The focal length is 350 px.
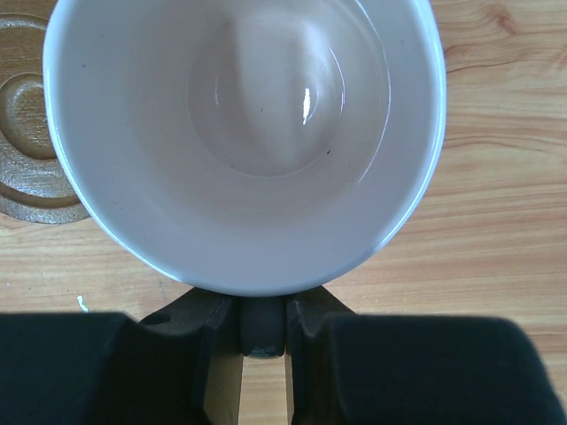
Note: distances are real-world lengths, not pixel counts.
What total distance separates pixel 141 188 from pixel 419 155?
0.07m

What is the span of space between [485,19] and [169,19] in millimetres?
150

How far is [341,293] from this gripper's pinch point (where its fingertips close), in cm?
7.7

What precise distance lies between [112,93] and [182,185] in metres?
0.04

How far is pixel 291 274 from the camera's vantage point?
91 mm

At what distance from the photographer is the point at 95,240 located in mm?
194

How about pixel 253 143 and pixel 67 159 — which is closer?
pixel 67 159

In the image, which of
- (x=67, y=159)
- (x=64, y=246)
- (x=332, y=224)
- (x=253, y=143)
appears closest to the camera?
(x=67, y=159)

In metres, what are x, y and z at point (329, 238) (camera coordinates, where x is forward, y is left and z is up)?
(0.097, -0.014, -0.008)

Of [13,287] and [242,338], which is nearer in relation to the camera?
[242,338]

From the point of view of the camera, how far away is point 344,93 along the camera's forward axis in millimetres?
147

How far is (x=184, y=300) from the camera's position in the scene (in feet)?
0.29

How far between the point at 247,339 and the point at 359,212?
0.05m

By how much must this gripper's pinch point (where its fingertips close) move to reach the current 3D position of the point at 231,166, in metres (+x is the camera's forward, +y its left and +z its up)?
(0.008, 0.016, 0.040)

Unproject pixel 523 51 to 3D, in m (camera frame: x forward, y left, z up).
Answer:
(0.170, -0.121, 0.079)

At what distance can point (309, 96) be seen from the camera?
15.7cm

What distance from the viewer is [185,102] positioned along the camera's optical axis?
138 millimetres

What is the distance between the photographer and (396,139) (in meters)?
0.09

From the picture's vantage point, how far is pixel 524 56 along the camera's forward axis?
0.17 m

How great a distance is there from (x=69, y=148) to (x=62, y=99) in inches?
0.43

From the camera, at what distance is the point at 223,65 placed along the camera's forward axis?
15.2 centimetres

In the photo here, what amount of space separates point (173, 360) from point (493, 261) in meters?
0.21

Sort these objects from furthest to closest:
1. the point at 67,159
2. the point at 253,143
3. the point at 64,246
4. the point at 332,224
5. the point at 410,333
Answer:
the point at 64,246
the point at 253,143
the point at 332,224
the point at 67,159
the point at 410,333

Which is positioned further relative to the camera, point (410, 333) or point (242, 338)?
point (242, 338)

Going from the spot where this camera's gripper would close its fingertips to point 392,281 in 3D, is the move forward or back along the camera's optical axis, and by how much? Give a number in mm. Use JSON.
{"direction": "forward", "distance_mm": 55}

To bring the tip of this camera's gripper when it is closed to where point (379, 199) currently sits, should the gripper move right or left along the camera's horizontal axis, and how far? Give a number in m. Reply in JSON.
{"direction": "right", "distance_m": 0.033}

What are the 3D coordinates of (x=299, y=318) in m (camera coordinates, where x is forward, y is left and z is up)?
(0.075, -0.004, -0.023)
